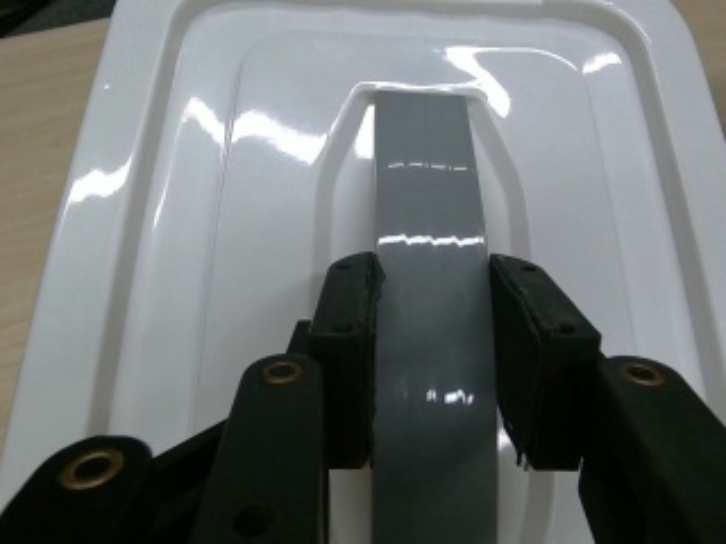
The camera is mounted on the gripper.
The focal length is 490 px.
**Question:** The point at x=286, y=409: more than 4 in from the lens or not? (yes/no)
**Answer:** no

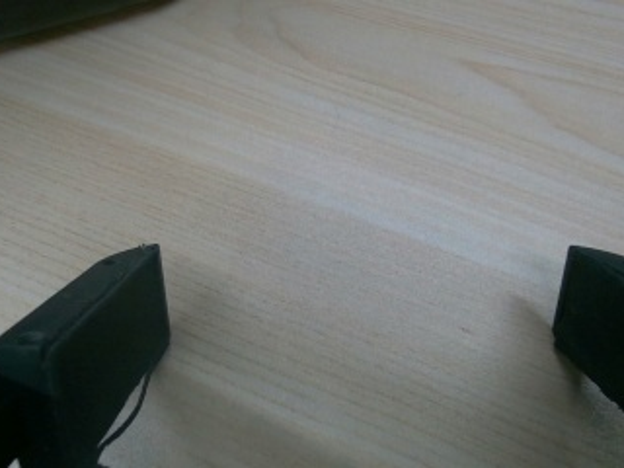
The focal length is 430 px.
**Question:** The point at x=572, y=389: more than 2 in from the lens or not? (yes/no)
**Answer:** yes

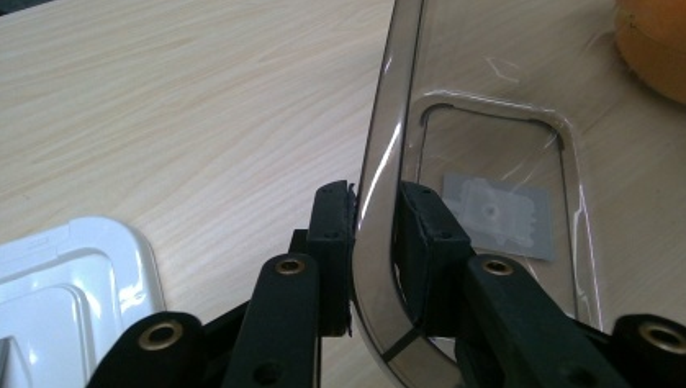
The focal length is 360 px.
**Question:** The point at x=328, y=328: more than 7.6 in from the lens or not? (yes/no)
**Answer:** no

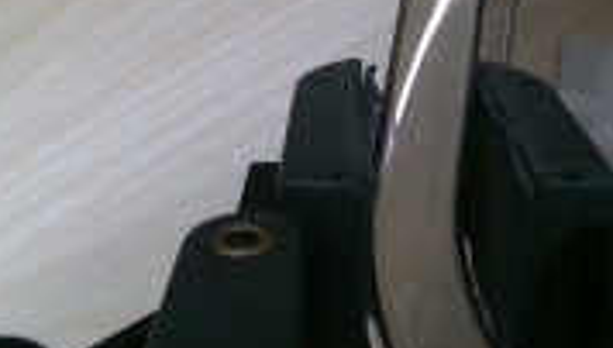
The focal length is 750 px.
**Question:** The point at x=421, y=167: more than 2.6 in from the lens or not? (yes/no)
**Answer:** yes

